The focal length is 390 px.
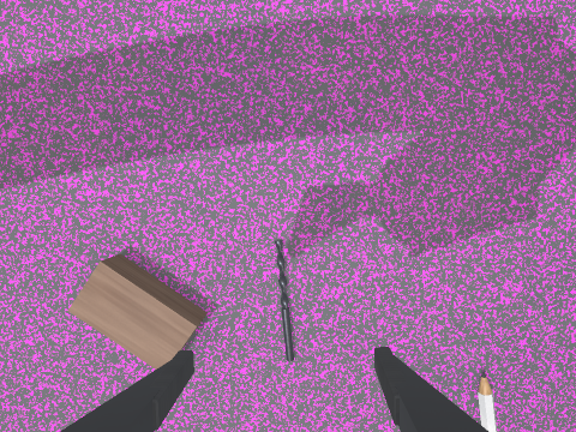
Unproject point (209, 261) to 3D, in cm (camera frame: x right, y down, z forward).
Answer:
(-4.5, 2.6, 22.9)

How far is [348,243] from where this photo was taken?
0.726 feet

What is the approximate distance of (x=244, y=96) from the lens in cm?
21.8

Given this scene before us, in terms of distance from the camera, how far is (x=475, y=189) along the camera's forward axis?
213mm

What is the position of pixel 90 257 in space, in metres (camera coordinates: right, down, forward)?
(-0.115, 0.024, 0.234)

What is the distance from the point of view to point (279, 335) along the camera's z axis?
230 mm

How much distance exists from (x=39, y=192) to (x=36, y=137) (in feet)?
0.10

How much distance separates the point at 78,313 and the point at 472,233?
22.2cm

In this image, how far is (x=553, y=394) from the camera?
0.22 meters

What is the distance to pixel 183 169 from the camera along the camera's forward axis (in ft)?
0.74

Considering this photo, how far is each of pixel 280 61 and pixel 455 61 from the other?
9.6cm

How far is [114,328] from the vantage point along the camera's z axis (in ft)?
0.70

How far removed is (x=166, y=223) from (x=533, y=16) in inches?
9.20

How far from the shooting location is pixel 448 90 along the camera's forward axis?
20.9 centimetres
